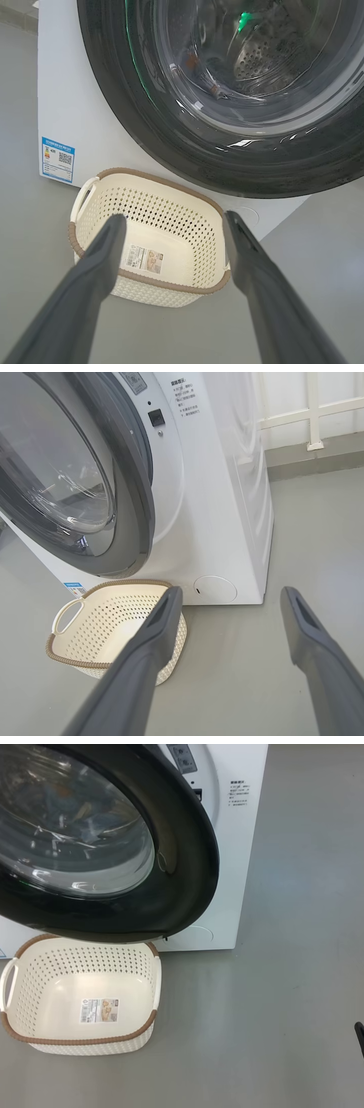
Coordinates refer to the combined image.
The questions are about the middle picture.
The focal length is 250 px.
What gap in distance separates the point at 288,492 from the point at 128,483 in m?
0.838

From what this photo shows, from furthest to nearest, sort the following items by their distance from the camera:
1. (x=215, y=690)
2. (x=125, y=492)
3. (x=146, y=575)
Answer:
(x=146, y=575) → (x=215, y=690) → (x=125, y=492)

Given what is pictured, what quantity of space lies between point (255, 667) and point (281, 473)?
33.81 inches

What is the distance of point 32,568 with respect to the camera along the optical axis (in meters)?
1.300

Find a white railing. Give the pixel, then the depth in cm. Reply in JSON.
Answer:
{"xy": [315, 412], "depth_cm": 93.4}

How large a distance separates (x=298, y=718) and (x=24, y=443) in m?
0.685

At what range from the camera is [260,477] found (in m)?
0.611

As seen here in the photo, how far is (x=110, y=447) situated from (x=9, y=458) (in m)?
0.348

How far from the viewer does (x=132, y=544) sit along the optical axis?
1.335 feet

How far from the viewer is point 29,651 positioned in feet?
2.665

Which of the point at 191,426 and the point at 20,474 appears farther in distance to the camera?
the point at 20,474

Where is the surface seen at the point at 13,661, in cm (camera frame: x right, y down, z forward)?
(-49.6, 31.8, 81.0)

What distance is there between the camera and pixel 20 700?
674mm

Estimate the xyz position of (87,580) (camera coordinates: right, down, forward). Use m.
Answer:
(-0.254, 0.073, 0.727)

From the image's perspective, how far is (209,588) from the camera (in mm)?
586

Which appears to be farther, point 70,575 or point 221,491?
point 70,575

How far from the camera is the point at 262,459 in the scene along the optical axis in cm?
65.3

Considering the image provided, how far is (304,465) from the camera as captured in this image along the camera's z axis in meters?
0.994
